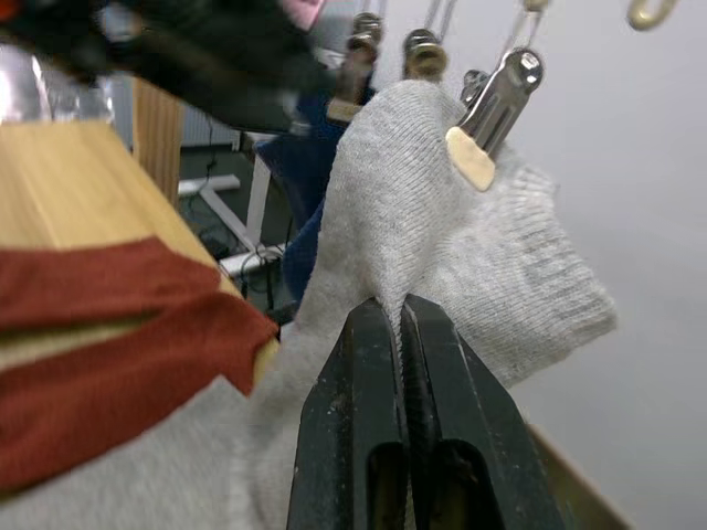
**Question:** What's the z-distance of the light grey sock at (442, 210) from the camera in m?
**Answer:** 0.114 m

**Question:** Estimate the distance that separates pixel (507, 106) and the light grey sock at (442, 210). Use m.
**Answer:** 0.046 m

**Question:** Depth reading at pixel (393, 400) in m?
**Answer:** 0.064 m

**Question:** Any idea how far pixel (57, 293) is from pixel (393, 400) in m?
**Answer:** 0.313 m

